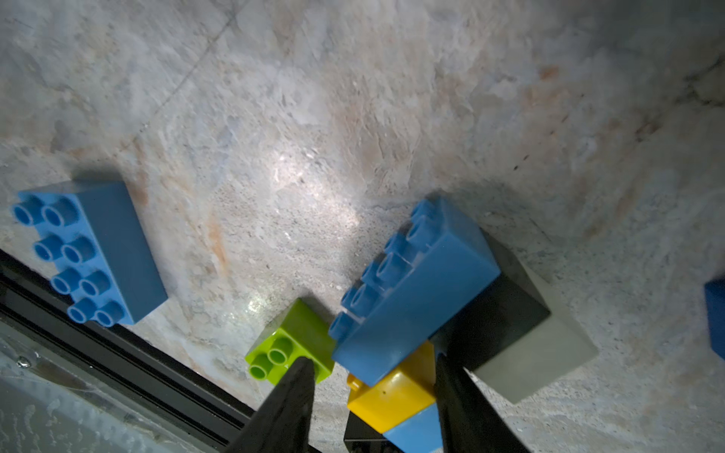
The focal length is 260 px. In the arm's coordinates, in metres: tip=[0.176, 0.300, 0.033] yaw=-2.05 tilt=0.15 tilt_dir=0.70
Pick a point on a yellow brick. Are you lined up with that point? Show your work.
Yellow brick: at (392, 392)
Going straight down, the gripper lands at: (372, 357)
Offset right in the picture ~ 0.008 m
Offset up in the picture ~ -0.015 m
Picture right, in the arm's axes = (cos(yaw), sin(yaw)) = (cos(-2.05), sin(-2.05)) = (-0.461, -0.887)
Picture up, in the arm's axes = (-sin(yaw), cos(yaw)) = (0.887, -0.461)
Move = offset right * picture right + offset up * picture up = 0.008 * (-0.461, -0.887) + (-0.015) * (0.887, -0.461) = (-0.017, 0.000) m
Goal = tip + move = (0.176, 0.300) + (-0.017, 0.000) = (0.159, 0.300) m
Length of the move = sqrt((-0.017)**2 + 0.000**2) = 0.017 m
Lined up (within 0.02 m)? 0.017 < 0.02, so yes
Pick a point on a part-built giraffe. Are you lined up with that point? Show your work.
Part-built giraffe: at (415, 298)
Going straight down, the gripper lands at: (372, 357)
Offset right in the picture ~ 0.014 m
Offset up in the picture ~ 0.029 m
Picture right, in the arm's axes = (cos(yaw), sin(yaw)) = (cos(-2.05), sin(-2.05)) = (-0.461, -0.887)
Picture up, in the arm's axes = (-sin(yaw), cos(yaw)) = (0.887, -0.461)
Move = offset right * picture right + offset up * picture up = 0.014 * (-0.461, -0.887) + 0.029 * (0.887, -0.461) = (0.019, -0.026) m
Goal = tip + move = (0.176, 0.300) + (0.019, -0.026) = (0.195, 0.274) m
Length of the move = sqrt(0.019**2 + (-0.026)**2) = 0.032 m
Lined up (within 0.02 m)? 0.032 >= 0.02, so no
